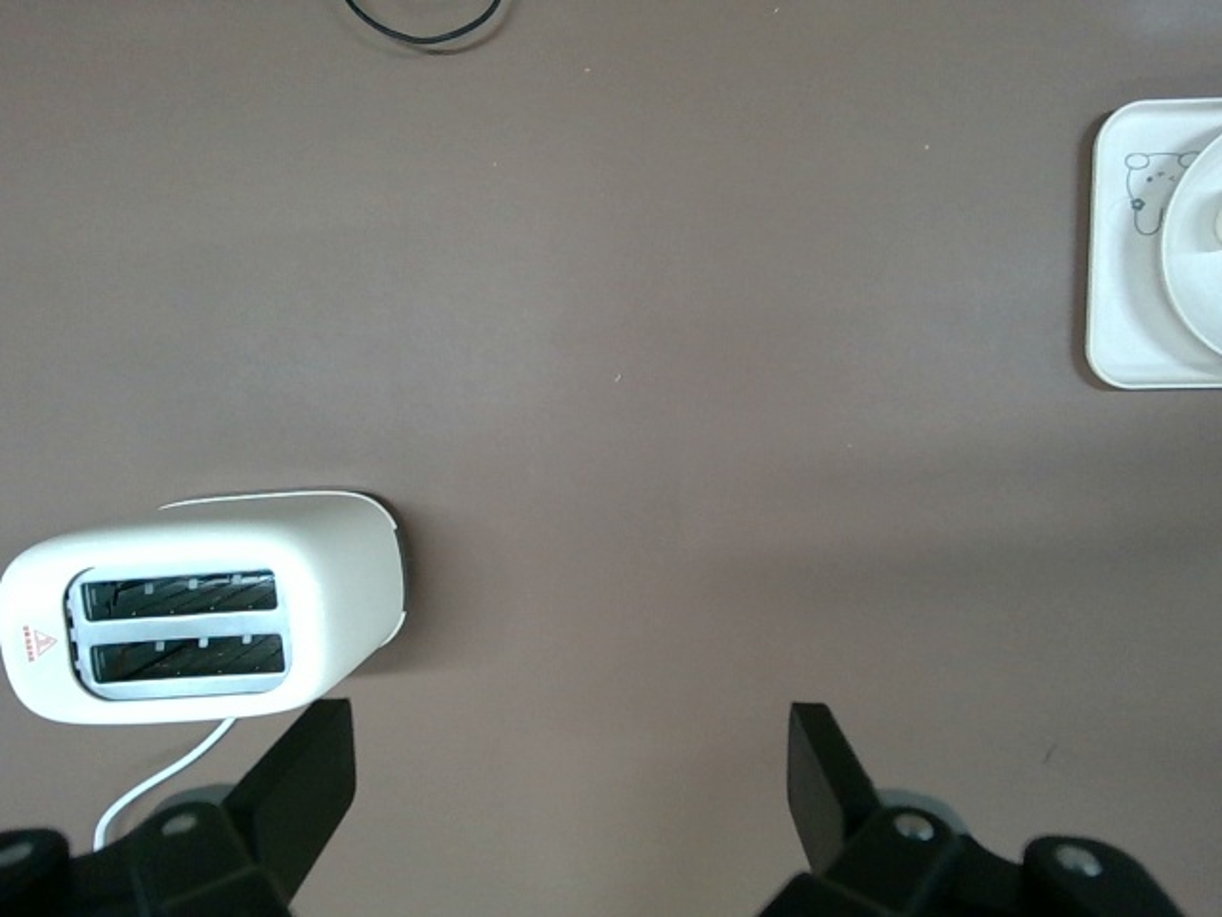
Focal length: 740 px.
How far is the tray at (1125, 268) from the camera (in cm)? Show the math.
Physical size ~ 22.4 cm
Edge pixels: (1154, 100), (1154, 388)
Size in pixels = 388 - 100 = 288 px
Distance from the camera = focal length * physical size / size in pixels = 740 * 22.4 / 288 = 57.6 cm
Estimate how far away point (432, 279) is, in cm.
60.3
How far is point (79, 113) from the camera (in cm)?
60.0
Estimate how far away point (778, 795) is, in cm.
62.8
